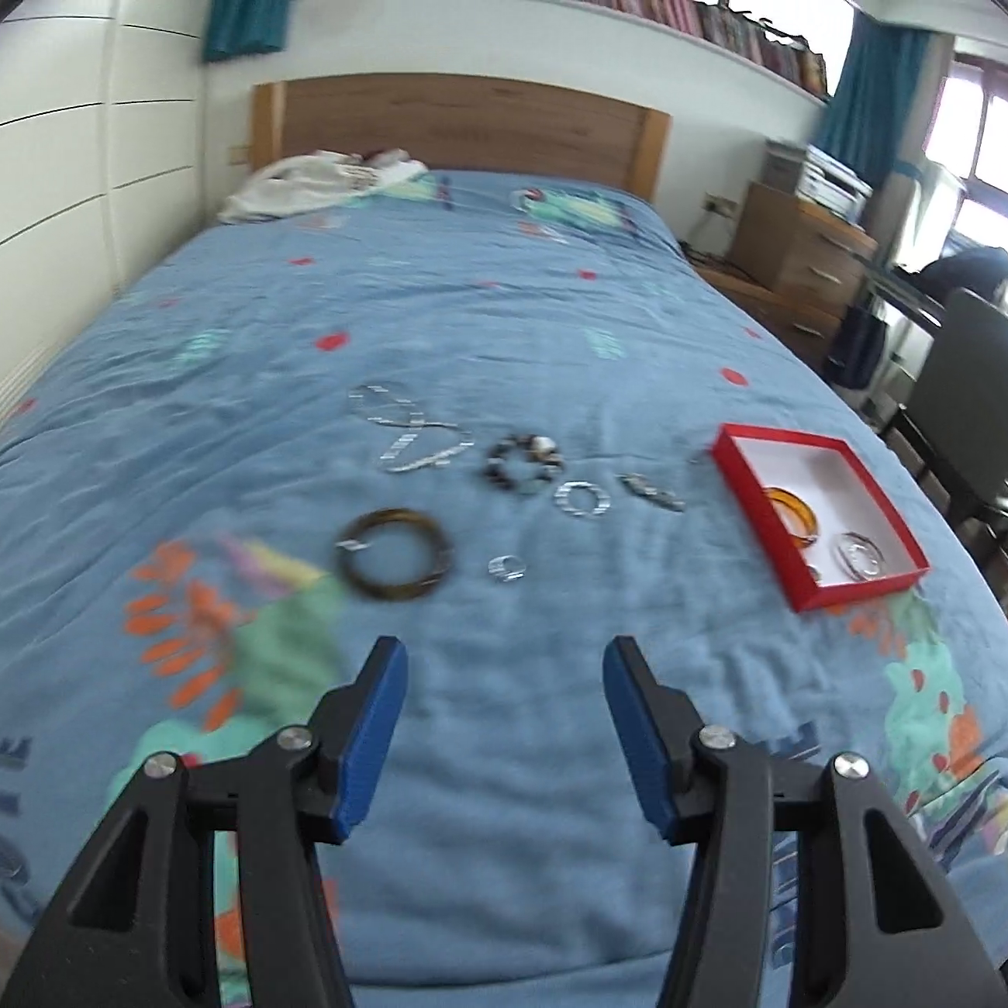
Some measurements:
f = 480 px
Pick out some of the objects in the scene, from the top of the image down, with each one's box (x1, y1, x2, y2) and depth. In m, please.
- white printer: [759, 141, 873, 224], 1.193 m
- wooden drawer cabinet: [727, 184, 876, 317], 1.360 m
- wooden drawer cabinet: [696, 267, 841, 371], 1.620 m
- silver chain necklace: [349, 383, 475, 474], 0.418 m
- red and white box: [712, 424, 929, 612], 0.483 m
- black beaded bracelet: [483, 435, 565, 493], 0.411 m
- silver bracelet: [618, 473, 685, 513], 0.404 m
- brown bangle: [765, 487, 818, 550], 0.418 m
- brown bangle: [337, 509, 452, 602], 0.318 m
- silver ring: [488, 554, 527, 583], 0.332 m

